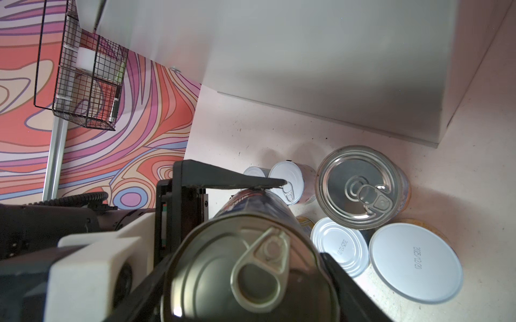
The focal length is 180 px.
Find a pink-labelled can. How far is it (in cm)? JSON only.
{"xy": [298, 191], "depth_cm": 29.9}
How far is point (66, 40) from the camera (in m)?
0.480
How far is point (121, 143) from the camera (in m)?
0.656
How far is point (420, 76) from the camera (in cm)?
10.1
